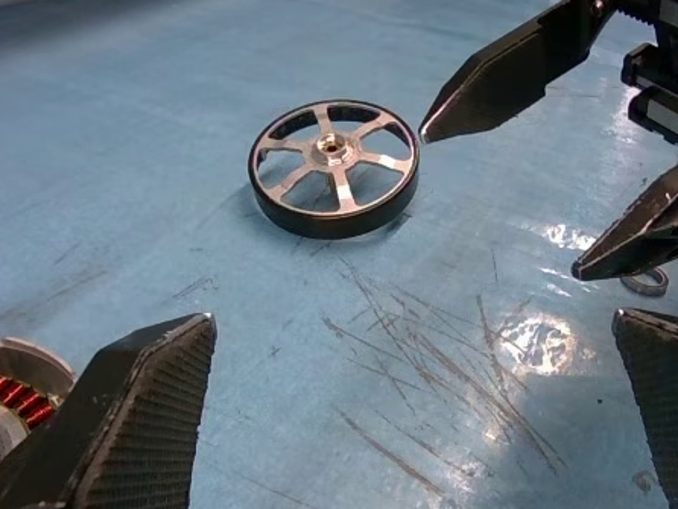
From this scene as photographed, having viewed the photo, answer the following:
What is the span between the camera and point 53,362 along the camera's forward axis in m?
0.162

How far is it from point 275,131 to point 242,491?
18.1cm

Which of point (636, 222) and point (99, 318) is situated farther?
point (99, 318)

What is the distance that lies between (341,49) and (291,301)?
1.018 feet

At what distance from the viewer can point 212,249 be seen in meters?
0.261

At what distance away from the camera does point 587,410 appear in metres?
0.195

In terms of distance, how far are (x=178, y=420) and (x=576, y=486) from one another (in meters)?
0.134

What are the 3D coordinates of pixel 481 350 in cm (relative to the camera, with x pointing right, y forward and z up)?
(5.2, 21.7, -3.5)

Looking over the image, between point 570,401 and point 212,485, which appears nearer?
point 212,485

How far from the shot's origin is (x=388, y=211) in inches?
10.39

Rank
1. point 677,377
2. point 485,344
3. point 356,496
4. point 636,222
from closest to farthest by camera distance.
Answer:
point 677,377, point 636,222, point 356,496, point 485,344

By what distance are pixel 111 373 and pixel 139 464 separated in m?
0.012

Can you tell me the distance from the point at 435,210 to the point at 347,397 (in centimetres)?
12.7

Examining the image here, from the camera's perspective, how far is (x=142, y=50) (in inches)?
17.94

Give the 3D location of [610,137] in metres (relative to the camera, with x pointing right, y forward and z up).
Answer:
(0.171, 0.371, 0.074)

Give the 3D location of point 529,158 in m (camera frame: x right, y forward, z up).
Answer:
(0.110, 0.343, 0.055)

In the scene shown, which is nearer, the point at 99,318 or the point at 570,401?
the point at 570,401

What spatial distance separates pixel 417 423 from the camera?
0.618 feet

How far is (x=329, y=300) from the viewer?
23.5 centimetres

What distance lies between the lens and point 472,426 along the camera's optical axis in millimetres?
189

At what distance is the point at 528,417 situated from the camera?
0.632 feet

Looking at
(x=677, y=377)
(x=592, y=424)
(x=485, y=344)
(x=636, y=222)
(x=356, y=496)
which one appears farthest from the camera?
(x=485, y=344)

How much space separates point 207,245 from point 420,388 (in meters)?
0.116
